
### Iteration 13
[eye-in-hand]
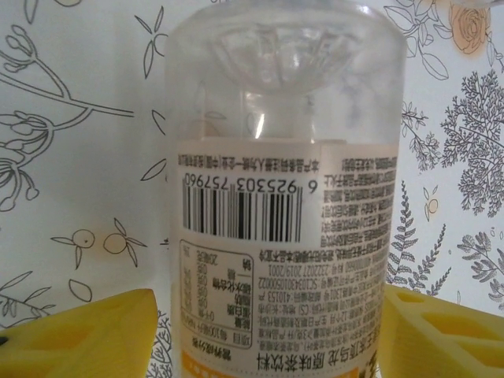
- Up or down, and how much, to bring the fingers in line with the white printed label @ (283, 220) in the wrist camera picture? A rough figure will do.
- up by 0.04 m

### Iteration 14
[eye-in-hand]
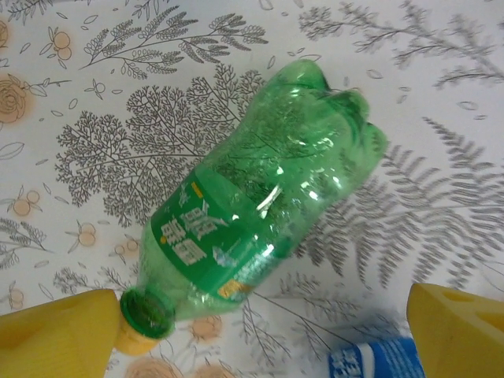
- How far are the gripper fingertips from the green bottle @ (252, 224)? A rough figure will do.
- 0.03 m

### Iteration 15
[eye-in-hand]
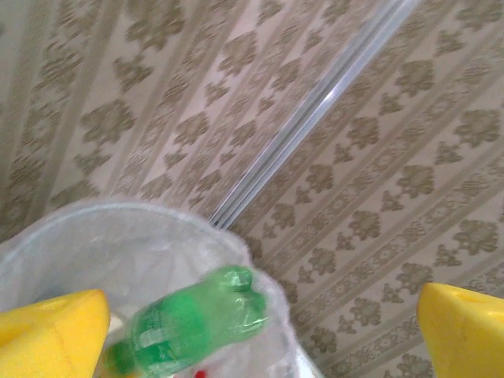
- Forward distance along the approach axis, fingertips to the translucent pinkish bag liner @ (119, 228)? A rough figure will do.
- 0.20 m

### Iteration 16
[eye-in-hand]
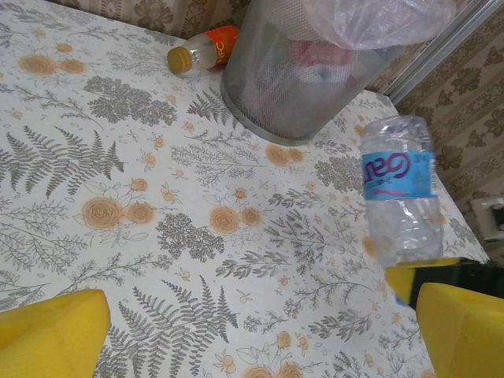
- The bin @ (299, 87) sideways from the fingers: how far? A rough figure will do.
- right by 0.06 m
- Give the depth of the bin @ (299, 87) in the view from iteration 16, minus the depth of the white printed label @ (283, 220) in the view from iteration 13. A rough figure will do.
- 0.39 m
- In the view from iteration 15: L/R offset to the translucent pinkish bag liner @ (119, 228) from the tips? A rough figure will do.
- left by 0.14 m
